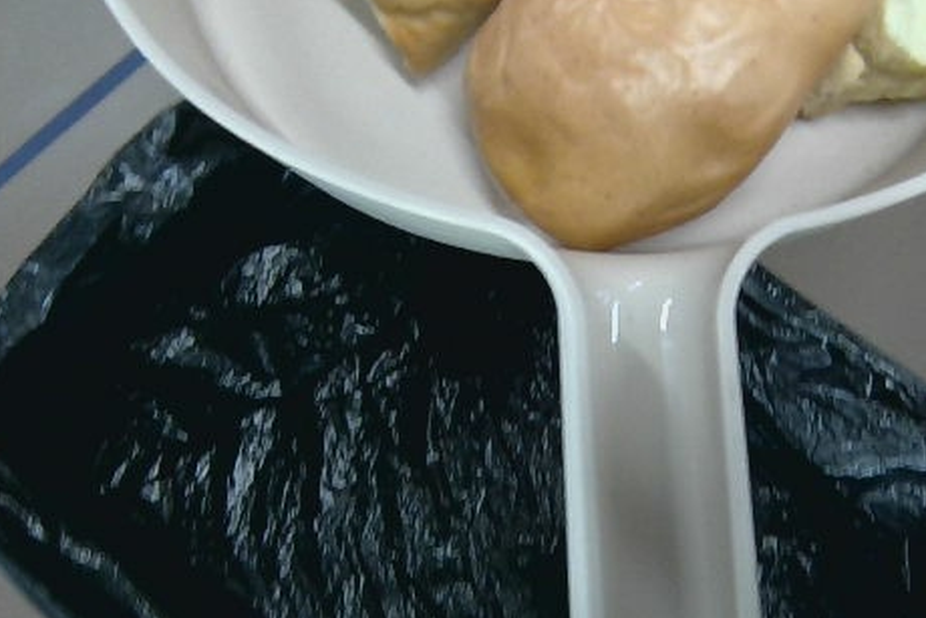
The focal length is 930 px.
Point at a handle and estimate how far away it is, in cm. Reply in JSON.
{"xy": [665, 616], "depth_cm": 15.1}
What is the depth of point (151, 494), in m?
0.358
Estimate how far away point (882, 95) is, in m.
0.227
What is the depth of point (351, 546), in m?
0.372
